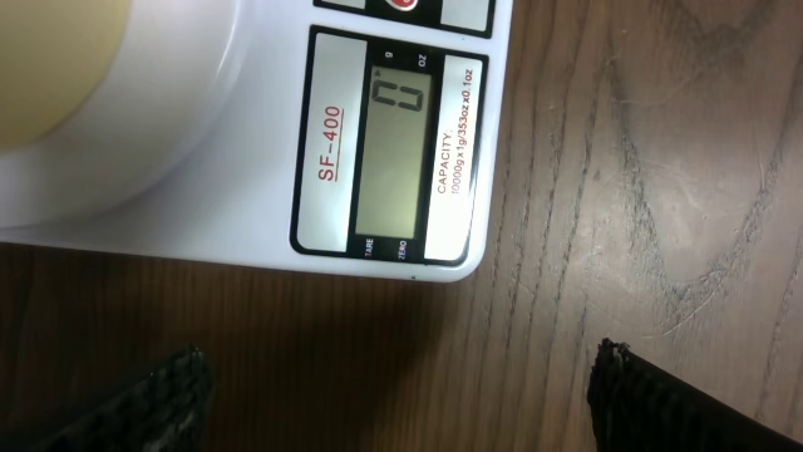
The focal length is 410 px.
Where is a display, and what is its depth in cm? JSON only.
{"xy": [394, 145], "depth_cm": 12.8}
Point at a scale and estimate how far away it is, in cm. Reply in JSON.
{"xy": [330, 181], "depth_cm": 12.5}
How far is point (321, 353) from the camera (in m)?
0.148
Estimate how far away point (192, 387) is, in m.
0.093
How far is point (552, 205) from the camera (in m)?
0.150
